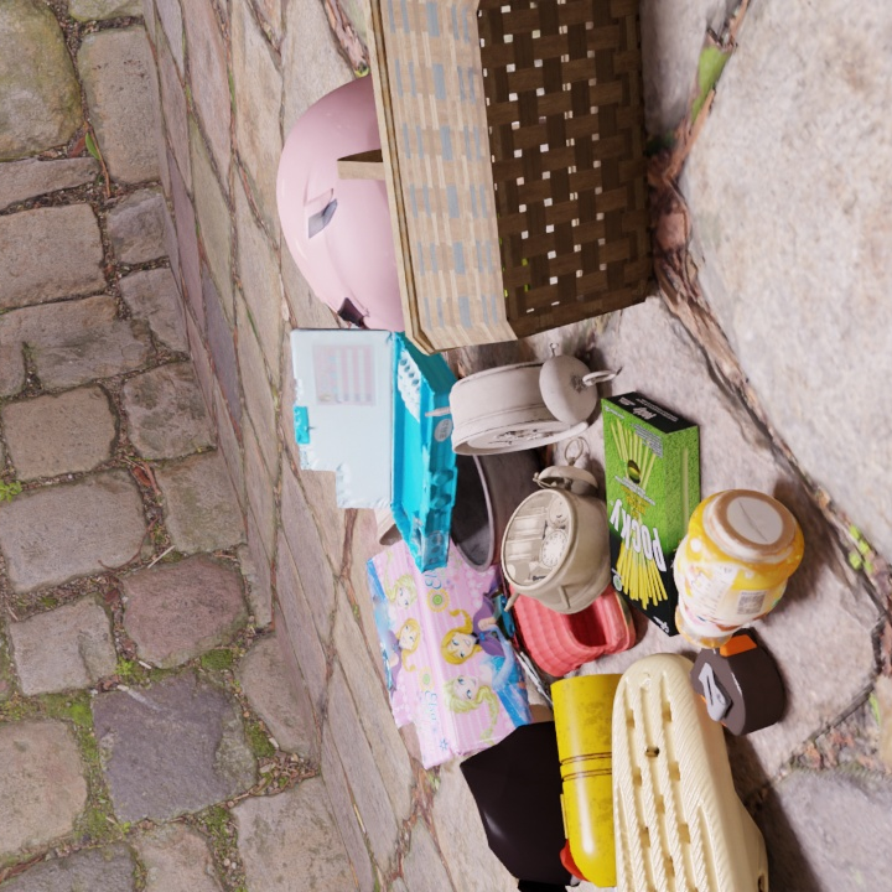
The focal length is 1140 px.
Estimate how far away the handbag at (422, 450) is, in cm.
116.4
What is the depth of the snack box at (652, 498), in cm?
77.3
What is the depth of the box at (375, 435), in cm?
102.3
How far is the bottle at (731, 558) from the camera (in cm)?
65.9
